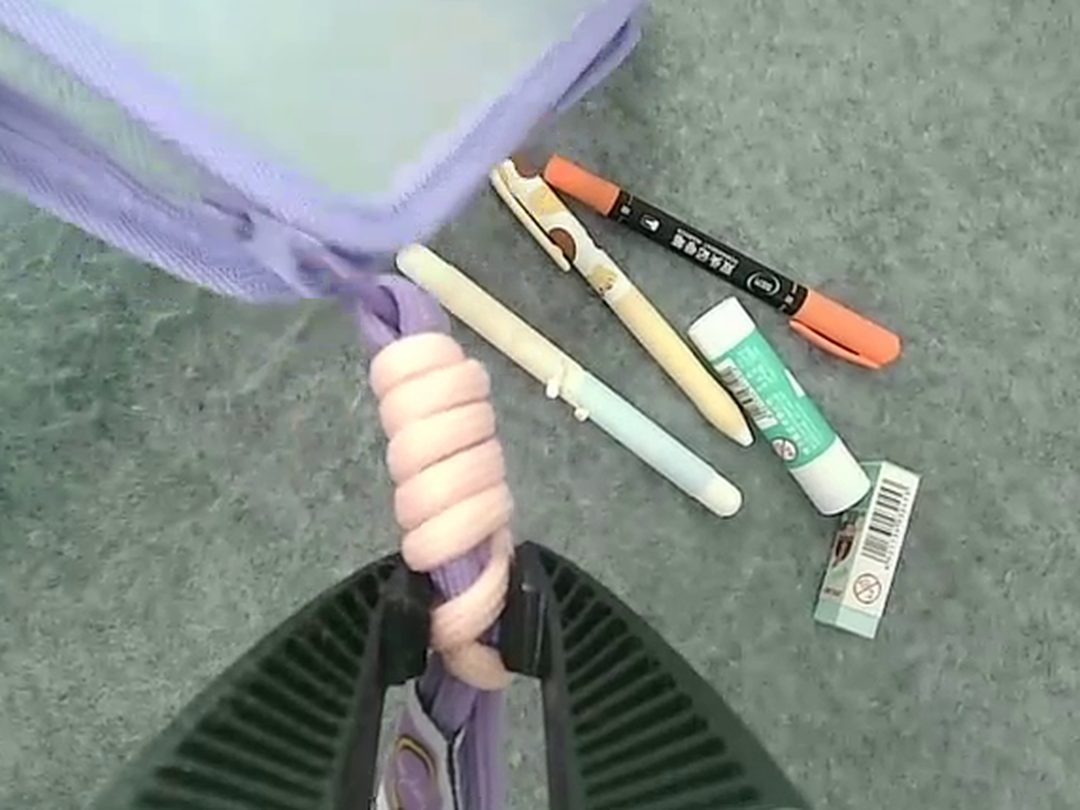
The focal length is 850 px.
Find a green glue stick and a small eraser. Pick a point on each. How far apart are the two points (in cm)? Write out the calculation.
Green glue stick: at (776, 406), depth ≈ 28.4 cm
Small eraser: at (869, 550), depth ≈ 28.8 cm
Difference across the image ≈ 5.8 cm
Depth difference = 28.8 − 28.4 = 0.4 cm
Distance = √(difference across the image² + depth difference²) = √(5.8² + 0.4²) = 5.8 cm
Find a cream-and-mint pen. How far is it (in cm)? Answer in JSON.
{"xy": [559, 378], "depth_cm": 27.6}
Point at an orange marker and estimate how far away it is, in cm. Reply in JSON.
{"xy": [720, 263], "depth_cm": 29.1}
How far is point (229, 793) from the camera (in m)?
0.083
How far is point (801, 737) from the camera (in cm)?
29.2
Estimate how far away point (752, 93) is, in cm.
30.7
